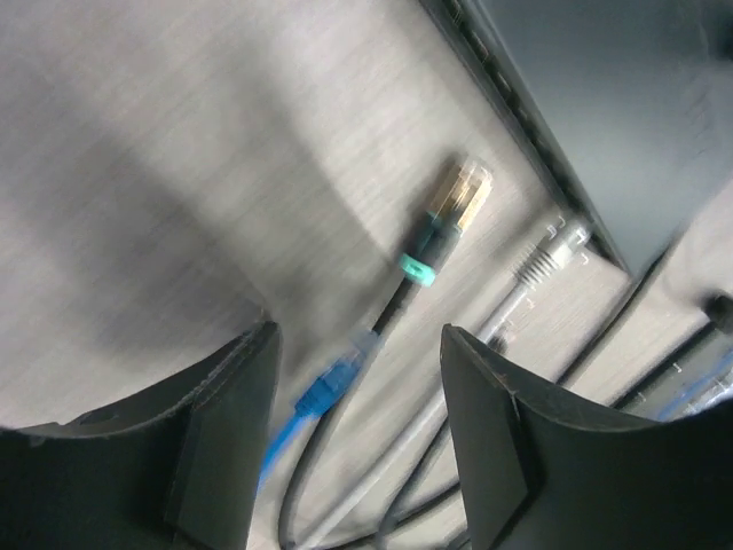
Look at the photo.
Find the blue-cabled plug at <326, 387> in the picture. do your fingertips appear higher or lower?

The fingertips are higher in the picture.

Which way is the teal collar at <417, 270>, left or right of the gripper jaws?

The teal collar at <417, 270>? right.

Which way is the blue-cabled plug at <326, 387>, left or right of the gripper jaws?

The blue-cabled plug at <326, 387>? left.

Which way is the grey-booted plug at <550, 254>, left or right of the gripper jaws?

The grey-booted plug at <550, 254>? right.

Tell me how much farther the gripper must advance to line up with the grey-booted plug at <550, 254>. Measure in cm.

It's 3.6 cm.

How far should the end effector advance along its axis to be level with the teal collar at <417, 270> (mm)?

21 mm along the approach axis.

